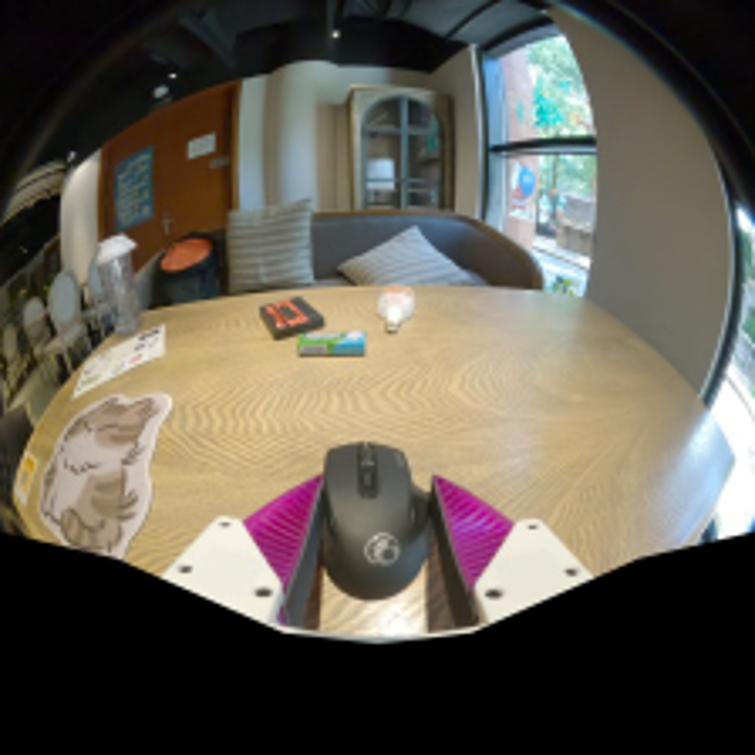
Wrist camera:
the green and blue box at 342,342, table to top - 0.022 m.
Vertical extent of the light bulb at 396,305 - 0.025 m.
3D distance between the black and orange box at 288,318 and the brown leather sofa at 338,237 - 1.058 m.
